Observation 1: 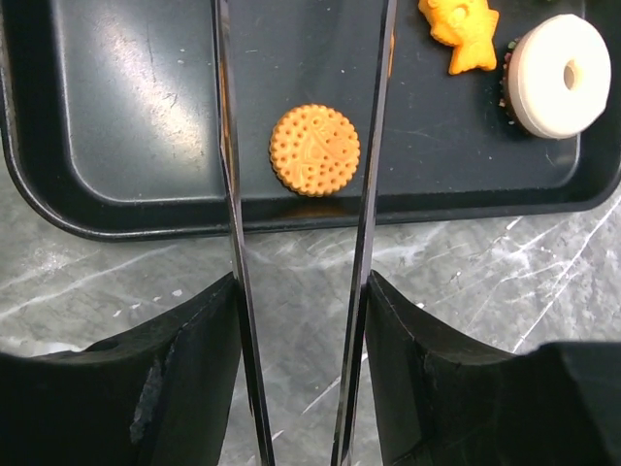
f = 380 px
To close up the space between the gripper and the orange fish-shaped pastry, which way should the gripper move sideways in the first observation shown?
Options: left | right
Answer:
right
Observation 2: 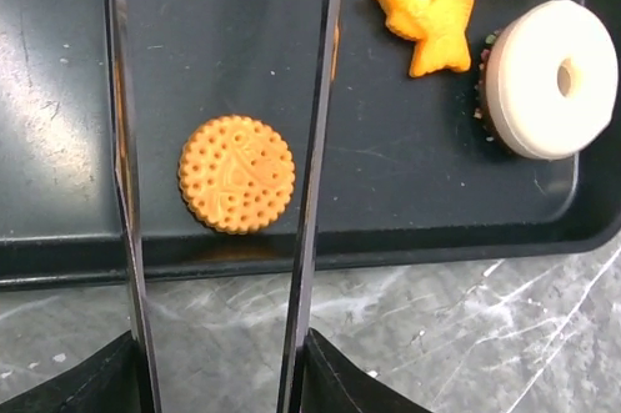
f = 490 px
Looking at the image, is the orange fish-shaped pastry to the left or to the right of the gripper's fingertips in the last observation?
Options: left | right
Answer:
right
